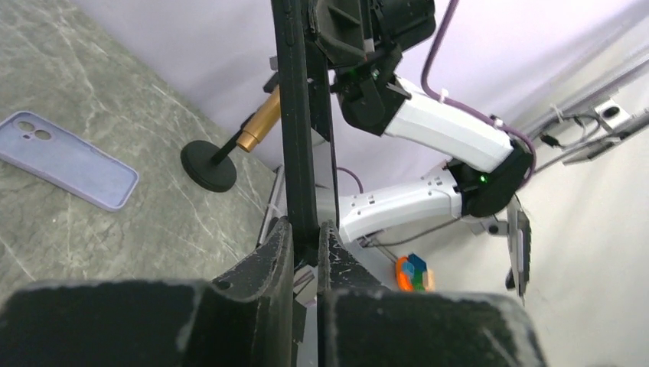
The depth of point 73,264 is 35 cm.
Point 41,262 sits 33 cm from the camera.
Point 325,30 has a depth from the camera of 18 cm.
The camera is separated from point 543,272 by 124 cm.
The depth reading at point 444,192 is 48 cm.
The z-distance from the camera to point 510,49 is 69 cm.
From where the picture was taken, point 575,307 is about 136 cm away.
